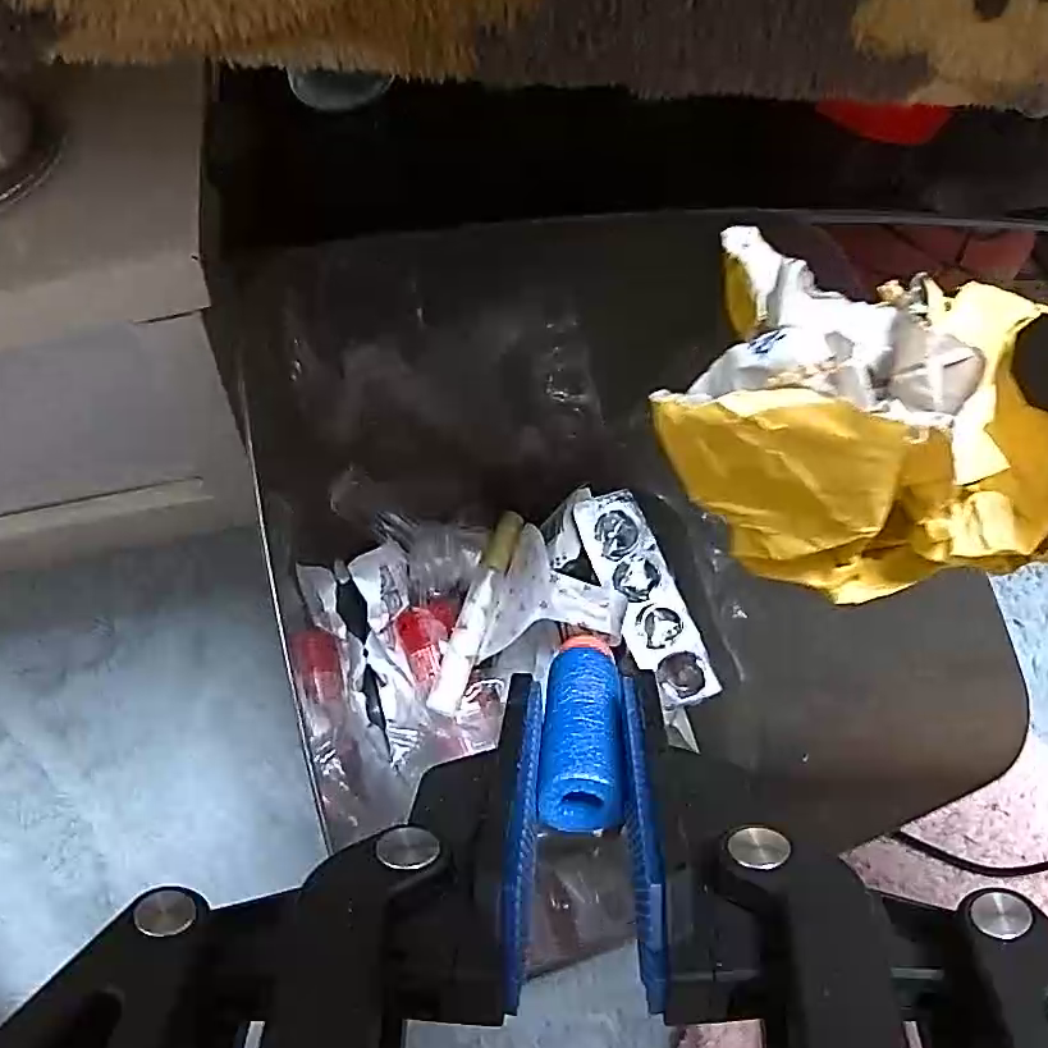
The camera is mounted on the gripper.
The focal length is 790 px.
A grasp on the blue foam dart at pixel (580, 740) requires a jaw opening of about 1 cm.
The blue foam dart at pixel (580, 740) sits 10 cm from the camera.
